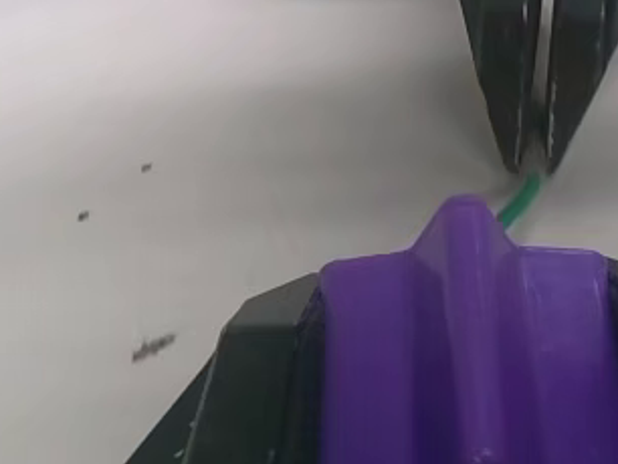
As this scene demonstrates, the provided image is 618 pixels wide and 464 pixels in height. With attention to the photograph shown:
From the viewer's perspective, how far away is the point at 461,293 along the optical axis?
0.07 metres

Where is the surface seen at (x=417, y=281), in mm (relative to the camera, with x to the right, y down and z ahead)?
(11, 5, 83)

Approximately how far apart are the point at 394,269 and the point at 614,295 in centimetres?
2.3

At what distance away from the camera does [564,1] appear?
0.390ft

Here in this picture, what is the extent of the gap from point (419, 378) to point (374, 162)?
0.08m

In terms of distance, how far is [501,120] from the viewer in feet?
0.43

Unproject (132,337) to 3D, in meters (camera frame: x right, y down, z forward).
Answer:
(-0.029, 0.018, 0.137)

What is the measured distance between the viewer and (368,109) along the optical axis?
0.519 ft

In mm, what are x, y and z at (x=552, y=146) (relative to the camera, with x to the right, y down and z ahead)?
(41, -15, 132)

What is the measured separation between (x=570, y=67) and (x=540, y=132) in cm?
1.9

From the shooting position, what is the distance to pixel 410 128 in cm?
15.1

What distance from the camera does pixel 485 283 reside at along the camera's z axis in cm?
7.6

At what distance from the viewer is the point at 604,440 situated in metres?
0.07

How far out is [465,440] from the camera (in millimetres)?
67

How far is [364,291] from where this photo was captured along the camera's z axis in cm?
8.5

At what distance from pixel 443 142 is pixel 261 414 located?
0.09m
